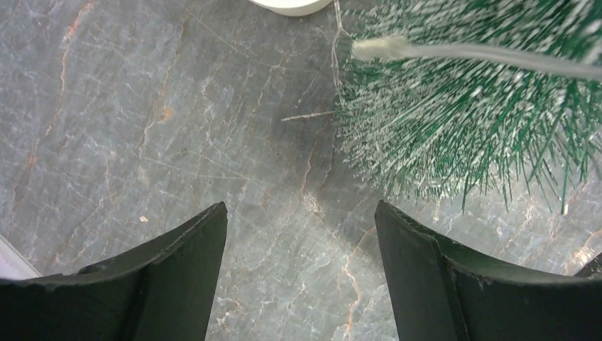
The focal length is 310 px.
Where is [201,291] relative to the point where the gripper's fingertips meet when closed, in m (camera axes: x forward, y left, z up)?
(-0.038, 0.036, -0.025)

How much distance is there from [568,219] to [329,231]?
0.25m

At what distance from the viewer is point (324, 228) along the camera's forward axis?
33.8 centimetres

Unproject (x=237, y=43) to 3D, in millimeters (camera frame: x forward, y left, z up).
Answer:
(334, 75, 140)

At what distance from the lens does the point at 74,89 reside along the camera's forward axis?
0.36m

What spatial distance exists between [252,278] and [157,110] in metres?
0.22

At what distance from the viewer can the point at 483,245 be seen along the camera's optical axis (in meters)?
0.32

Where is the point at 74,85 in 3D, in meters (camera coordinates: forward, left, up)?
(0.356, 0.270, 0.101)

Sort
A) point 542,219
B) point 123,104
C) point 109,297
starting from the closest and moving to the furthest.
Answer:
1. point 109,297
2. point 542,219
3. point 123,104

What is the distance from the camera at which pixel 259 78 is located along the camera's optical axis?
0.33 metres

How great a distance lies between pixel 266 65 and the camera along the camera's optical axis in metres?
0.33

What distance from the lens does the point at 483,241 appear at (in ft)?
1.06

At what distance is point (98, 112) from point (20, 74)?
106 millimetres

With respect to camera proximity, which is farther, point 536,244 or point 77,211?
point 77,211

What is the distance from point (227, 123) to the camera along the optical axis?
13.42 inches

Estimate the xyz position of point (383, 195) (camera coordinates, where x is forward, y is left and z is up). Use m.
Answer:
(0.328, -0.083, -0.025)

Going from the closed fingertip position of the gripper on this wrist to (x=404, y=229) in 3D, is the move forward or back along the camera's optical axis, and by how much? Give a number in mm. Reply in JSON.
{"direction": "back", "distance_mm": 41}

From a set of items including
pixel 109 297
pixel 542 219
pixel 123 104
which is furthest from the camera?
pixel 123 104

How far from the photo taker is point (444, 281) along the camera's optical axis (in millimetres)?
78

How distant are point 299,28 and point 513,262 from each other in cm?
33.5

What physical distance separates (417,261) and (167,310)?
0.07m

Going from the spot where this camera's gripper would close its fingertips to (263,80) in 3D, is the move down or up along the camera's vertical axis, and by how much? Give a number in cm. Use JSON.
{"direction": "up", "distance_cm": 11.7}

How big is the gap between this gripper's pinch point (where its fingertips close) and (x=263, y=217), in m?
0.20

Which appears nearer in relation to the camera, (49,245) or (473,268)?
(473,268)

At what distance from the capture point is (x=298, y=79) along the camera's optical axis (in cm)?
33.0

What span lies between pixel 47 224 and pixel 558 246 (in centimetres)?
58.1

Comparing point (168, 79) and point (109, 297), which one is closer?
point (109, 297)
